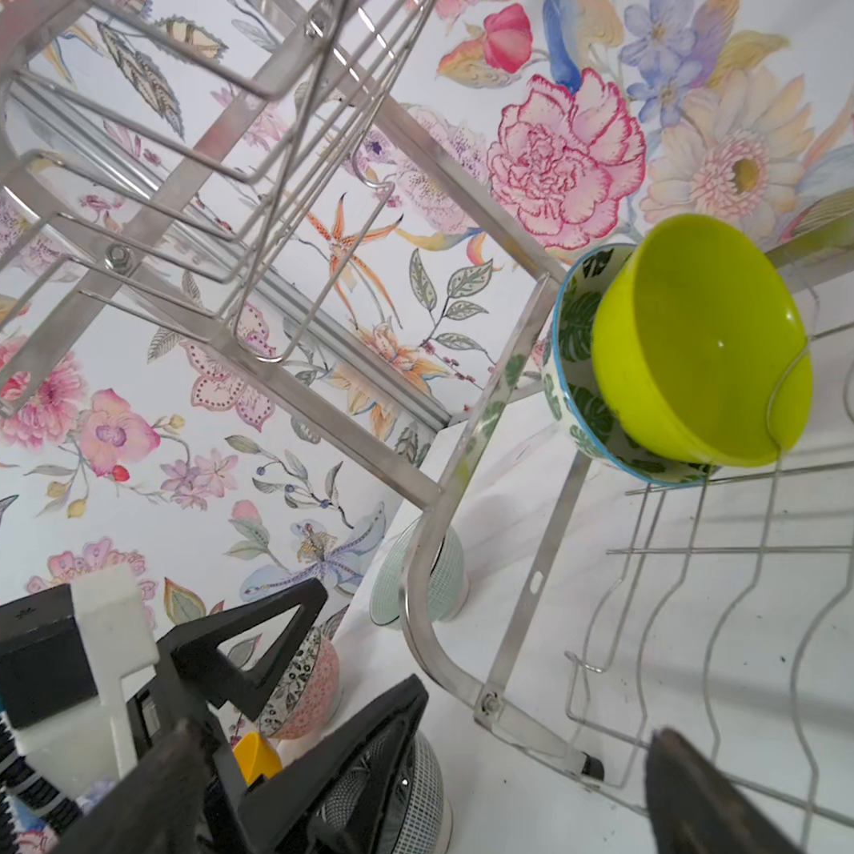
gripper to the lime green bowl at [700, 331]: go left or go right?
right
In the image seen by the wrist camera, must the arm shift upward or downward to aim at the lime green bowl at [700, 331]?
up
Along the gripper's pointing direction, how far is the fingertip plane from the lime green bowl at [700, 331], in cm?
21.4 cm
